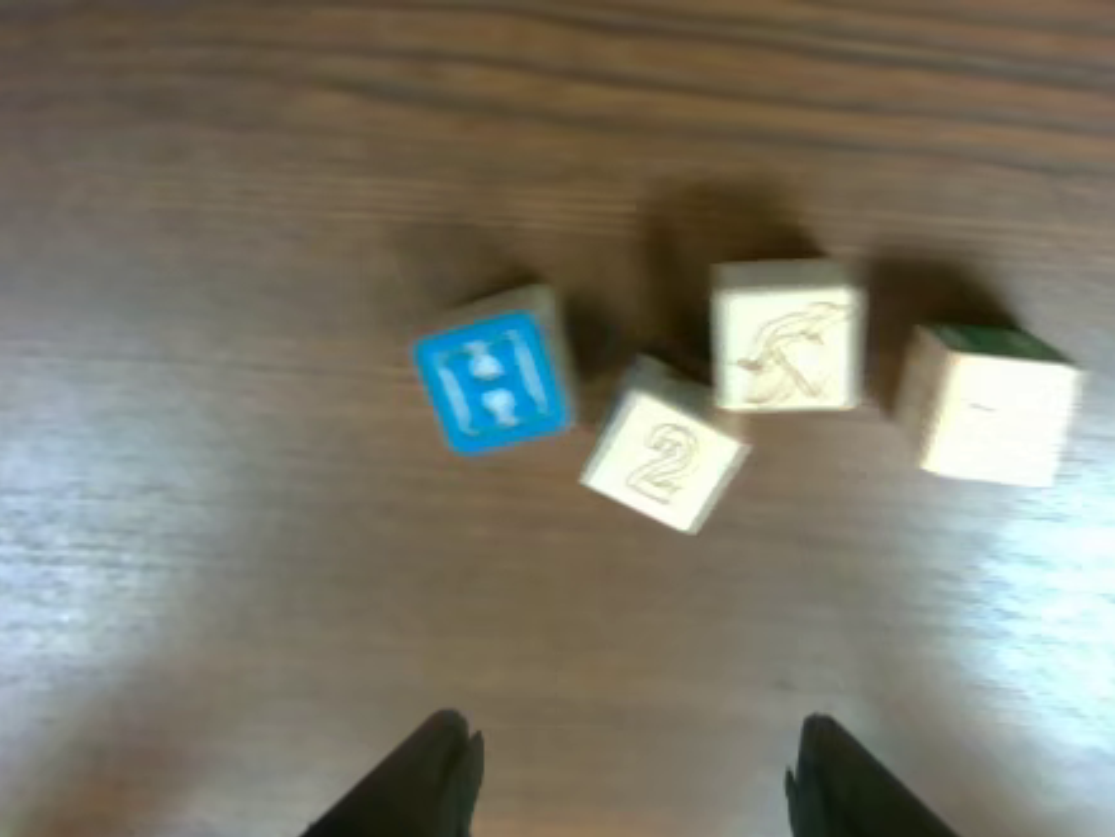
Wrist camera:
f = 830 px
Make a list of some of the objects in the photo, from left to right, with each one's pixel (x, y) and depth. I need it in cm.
- wooden alphabet block: [503, 374]; 19.1 cm
- wooden alphabet block: [665, 452]; 21.1 cm
- wooden alphabet block: [789, 336]; 18.9 cm
- wooden alphabet block: [987, 404]; 19.2 cm

